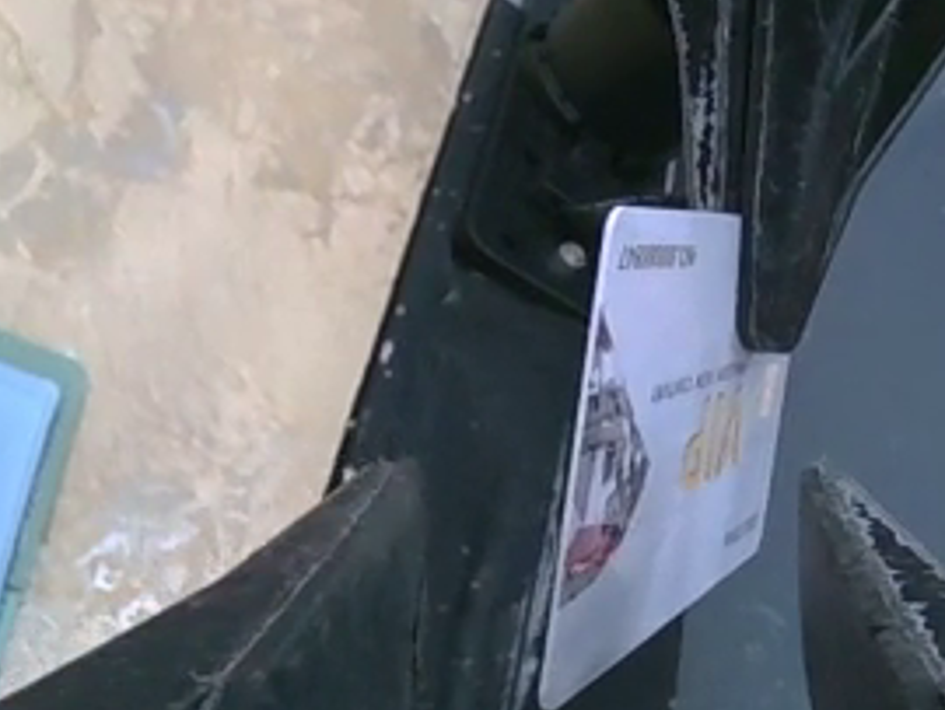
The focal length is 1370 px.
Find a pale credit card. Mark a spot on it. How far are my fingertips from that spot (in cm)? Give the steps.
Where the fingertips would meet: at (605, 503), depth ≈ 14.8 cm
Pale credit card: at (670, 473), depth ≈ 16.7 cm
Ahead = object depth - fingertip depth = 16.7 - 14.8 = 1.9 cm
Right of the fingertips ≈ 0.7 cm
Down from the fingertips ≈ 0.0 cm
Straight-line distance = √(ahead² + right² + down²) = √(1.9² + 0.7² + 0.0²) = 2.0 cm
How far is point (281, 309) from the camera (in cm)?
36.9
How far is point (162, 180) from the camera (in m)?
0.363
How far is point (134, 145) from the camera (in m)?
0.363
